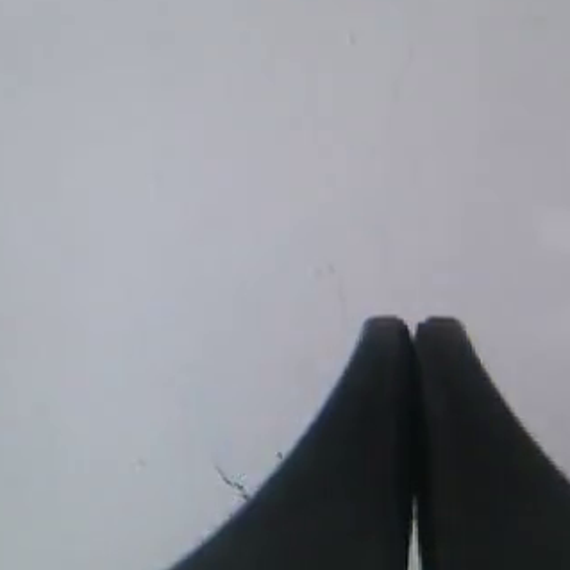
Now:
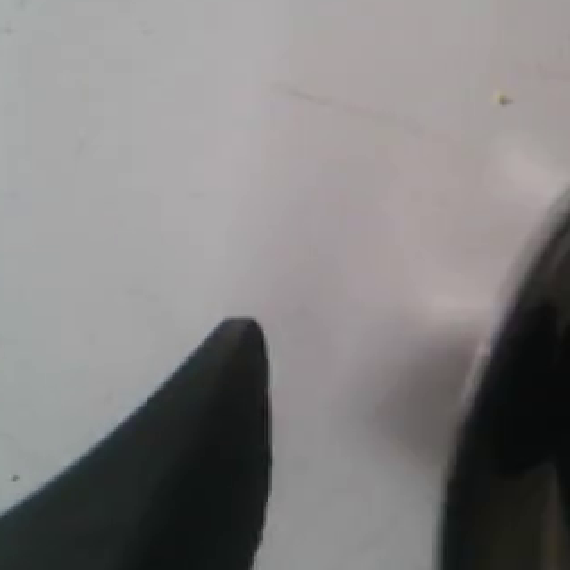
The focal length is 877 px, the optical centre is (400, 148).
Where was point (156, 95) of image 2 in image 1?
[441, 155]
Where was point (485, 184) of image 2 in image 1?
out of view
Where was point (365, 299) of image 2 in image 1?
[552, 255]
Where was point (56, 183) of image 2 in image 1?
[397, 199]
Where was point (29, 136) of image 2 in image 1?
[385, 177]
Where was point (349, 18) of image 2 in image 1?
[533, 111]
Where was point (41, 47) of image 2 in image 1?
[388, 136]
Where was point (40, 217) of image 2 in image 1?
[391, 215]
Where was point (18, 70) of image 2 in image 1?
[379, 147]
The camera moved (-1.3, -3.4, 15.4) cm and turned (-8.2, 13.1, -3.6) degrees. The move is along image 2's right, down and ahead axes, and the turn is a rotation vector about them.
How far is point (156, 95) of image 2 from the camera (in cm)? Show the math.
In image 1: (441, 155)
Lens distortion: small
Without the rotation = (441, 155) rotated by (8.2, -13.1, 3.6) degrees = (241, 24)
Parallax in x = 241 - 156 = 85 px
Pixels from centre = 241 - 400 = -159 px
Depth = (focal length · move right - pixels from centre · move ahead) / parallax = (877 · (-1.3) - (-159) · 15.4) / 85 = (-1140.1 - (-2448.6)) / 85 = 1308.5 / 85 = 15.4 cm
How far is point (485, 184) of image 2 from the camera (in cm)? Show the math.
In image 1: out of view, so can't triangulate
Depth by eye ≈ 17.1 cm
